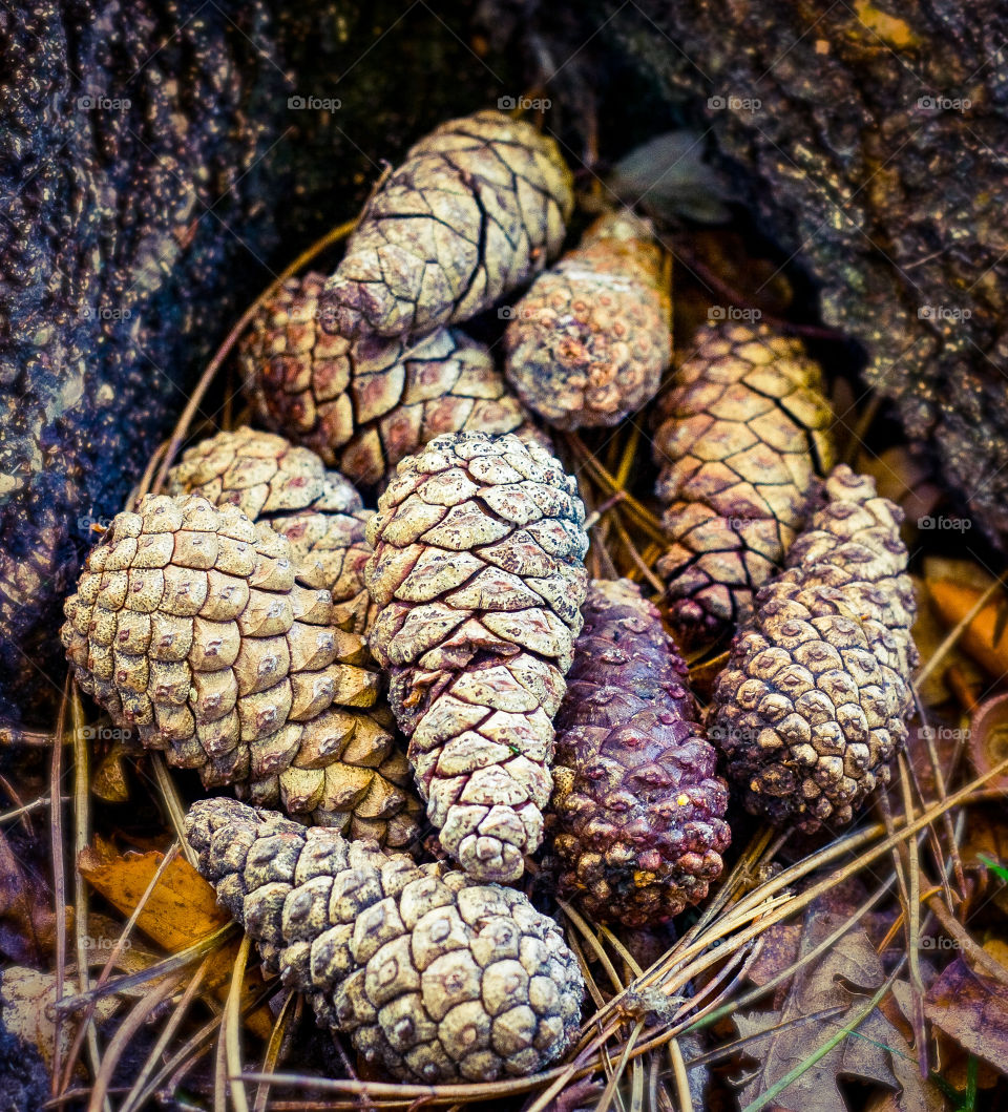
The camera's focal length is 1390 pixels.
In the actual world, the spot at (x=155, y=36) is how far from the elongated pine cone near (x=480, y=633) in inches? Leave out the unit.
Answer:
4.0
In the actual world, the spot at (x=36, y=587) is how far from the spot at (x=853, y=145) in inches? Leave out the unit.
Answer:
5.4
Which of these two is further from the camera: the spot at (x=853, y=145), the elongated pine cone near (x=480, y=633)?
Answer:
spot at (x=853, y=145)
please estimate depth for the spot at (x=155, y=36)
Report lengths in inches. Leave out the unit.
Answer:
8.0
